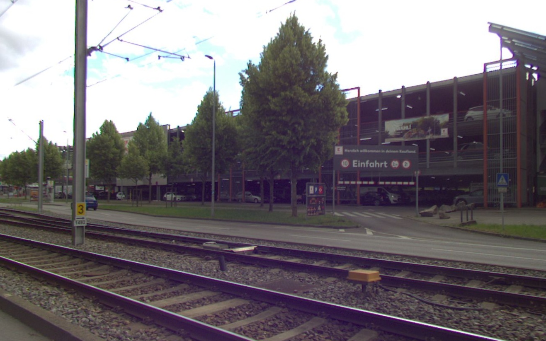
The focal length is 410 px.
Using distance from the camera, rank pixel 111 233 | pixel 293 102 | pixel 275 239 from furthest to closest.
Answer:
1. pixel 293 102
2. pixel 111 233
3. pixel 275 239

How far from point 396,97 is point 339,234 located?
25.7m

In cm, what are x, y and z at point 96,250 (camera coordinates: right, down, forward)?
(-444, 195, 1037)

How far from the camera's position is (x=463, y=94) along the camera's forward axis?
3947 cm

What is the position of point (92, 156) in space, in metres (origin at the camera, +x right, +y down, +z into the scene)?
(-25.05, -1.83, 57.75)

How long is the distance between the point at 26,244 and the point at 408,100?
37.7 m

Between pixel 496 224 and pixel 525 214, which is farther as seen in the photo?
pixel 525 214

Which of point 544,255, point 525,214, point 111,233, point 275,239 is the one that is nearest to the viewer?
point 544,255

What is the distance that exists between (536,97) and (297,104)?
25.3m

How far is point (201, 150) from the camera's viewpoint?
35411 millimetres

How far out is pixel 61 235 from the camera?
15.2 meters

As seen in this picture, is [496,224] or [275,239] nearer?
[275,239]

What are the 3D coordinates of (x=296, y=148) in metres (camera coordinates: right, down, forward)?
(1.47, -1.34, 25.73)

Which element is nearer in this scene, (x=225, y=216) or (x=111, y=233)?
(x=111, y=233)

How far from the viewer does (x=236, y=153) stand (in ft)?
119

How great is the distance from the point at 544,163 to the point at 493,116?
31.9 ft

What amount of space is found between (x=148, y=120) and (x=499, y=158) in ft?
128

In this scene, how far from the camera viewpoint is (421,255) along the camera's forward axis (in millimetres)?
10061

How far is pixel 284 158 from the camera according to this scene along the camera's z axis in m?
26.1

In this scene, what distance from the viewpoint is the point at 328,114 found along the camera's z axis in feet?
84.9

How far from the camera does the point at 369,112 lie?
46743 millimetres

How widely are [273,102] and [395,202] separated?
22.6 m

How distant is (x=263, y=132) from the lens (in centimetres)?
2753
